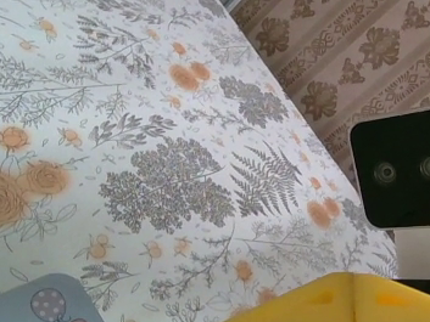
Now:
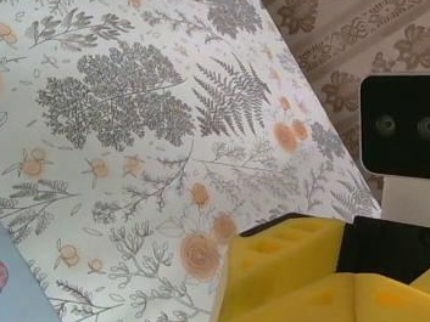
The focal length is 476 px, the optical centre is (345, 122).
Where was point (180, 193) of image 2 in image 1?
[226, 270]
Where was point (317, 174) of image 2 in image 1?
[352, 247]
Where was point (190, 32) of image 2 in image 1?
[225, 125]
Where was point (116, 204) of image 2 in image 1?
[170, 282]
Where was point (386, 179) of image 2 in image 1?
moved
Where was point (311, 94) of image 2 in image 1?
[339, 173]
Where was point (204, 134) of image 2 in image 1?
[243, 215]
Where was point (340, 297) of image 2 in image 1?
on the gripper
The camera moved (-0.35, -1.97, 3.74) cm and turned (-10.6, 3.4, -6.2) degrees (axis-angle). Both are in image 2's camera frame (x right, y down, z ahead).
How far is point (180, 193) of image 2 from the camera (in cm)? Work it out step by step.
Same point in image 1: (226, 270)
Lens distortion: small
Without the rotation = (226, 270) rotated by (10.6, -3.4, 6.2) degrees = (190, 165)
Parallax in y = 165 - 193 = -28 px
Pixels from centre = 165 - 122 = 43 px
Depth = (focal length * move down - pixels from centre * move ahead) / parallax = (476 * (-1.97) - 43 * 3.74) / (-28) = (-937.72 - 160.82) / (-28) = -1098.54 / (-28) = 39.2 cm
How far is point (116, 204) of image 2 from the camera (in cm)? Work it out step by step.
Same point in image 1: (170, 282)
Lens distortion: small
Without the rotation = (170, 282) rotated by (10.6, -3.4, 6.2) degrees = (134, 171)
Parallax in y = 171 - 204 = -33 px
Pixels from centre = 171 - 122 = 49 px
Depth = (focal length * move down - pixels from centre * move ahead) / parallax = (476 * (-1.97) - 49 * 3.74) / (-33) = (-937.72 - 183.26) / (-33) = -1120.98 / (-33) = 34.0 cm
